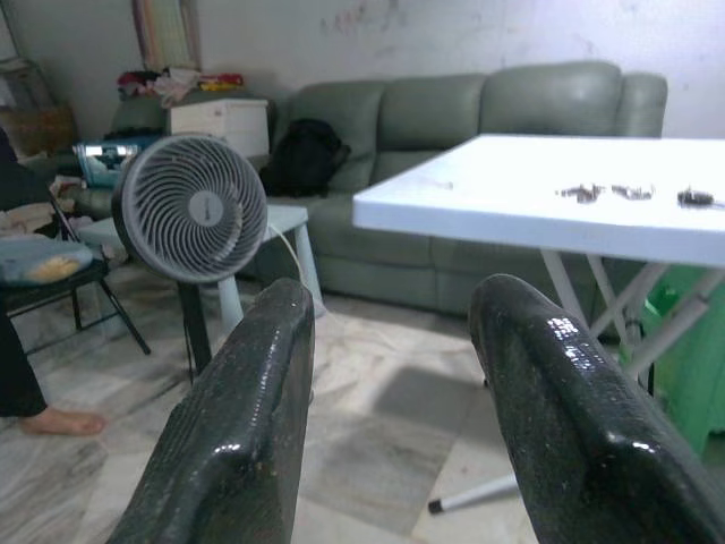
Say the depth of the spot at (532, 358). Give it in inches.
2.7 inches

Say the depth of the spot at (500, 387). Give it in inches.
3.3 inches

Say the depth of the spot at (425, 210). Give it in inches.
23.9 inches

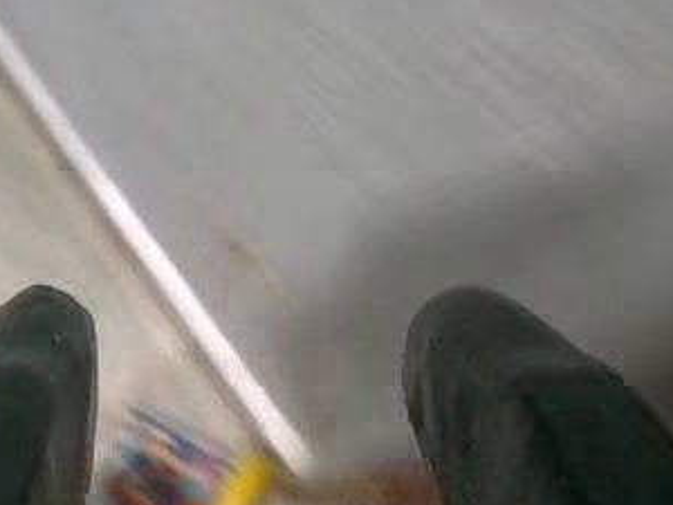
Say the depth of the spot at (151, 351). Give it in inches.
26.4 inches

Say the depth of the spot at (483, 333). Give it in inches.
3.6 inches

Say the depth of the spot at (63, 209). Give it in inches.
27.3 inches

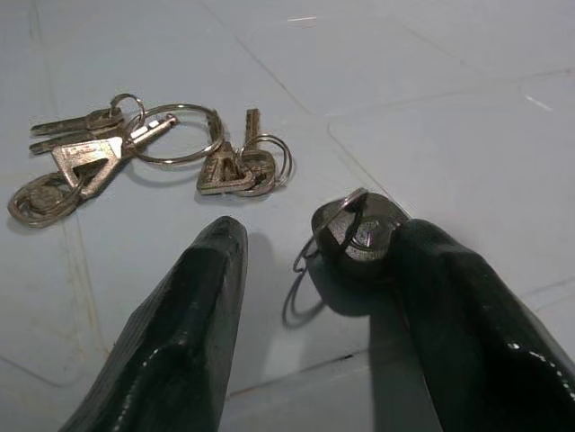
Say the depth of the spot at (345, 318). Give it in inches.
3.9 inches

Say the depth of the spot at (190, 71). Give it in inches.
7.6 inches

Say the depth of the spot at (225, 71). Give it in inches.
7.7 inches

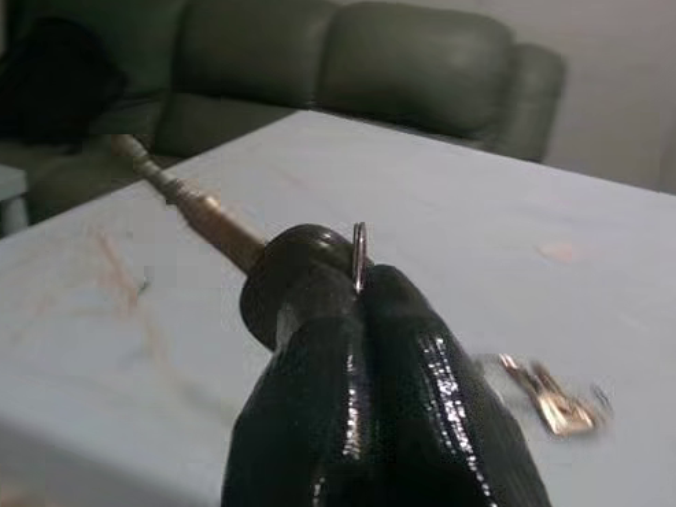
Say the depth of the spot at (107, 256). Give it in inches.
14.9 inches

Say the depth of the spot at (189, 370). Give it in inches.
11.2 inches

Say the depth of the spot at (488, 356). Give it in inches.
13.4 inches

